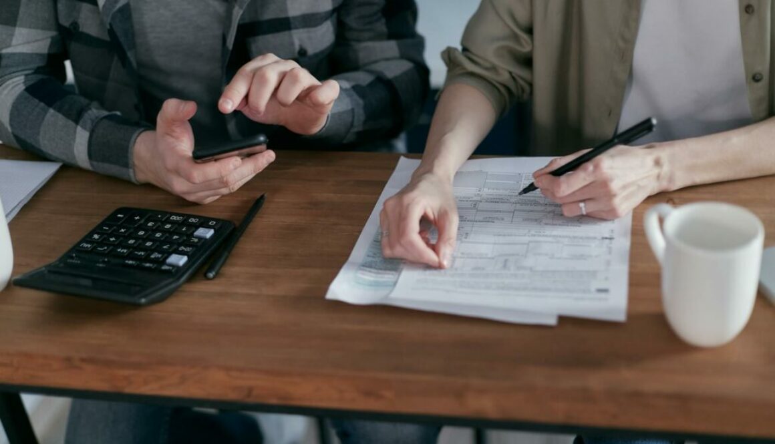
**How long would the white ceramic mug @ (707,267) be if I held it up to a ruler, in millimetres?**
109 millimetres

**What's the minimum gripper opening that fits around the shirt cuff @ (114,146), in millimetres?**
65 millimetres

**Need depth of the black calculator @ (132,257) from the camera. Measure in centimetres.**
113.5 centimetres

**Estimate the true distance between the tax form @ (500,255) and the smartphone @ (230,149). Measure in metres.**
0.283 metres

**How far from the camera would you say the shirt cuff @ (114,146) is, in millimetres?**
1319 millimetres

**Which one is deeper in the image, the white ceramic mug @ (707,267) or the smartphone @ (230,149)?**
the smartphone

